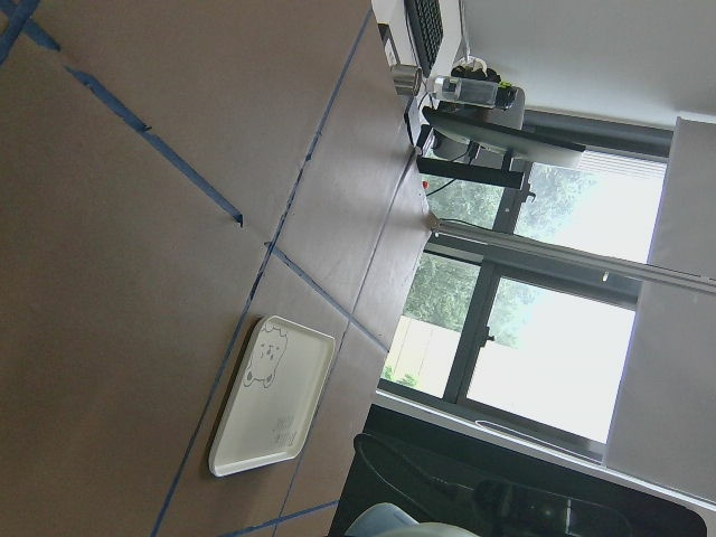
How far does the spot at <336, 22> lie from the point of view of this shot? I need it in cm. Estimated at 69.6 cm.
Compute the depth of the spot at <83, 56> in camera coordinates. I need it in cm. It's 36.8 cm away.
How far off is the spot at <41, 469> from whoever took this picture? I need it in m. Around 0.425 m.
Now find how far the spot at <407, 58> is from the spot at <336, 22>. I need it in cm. About 61.8 cm, straight-line.
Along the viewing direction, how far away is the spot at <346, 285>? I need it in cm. The spot at <346, 285> sits about 98.5 cm away.
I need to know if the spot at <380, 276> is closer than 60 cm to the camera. No
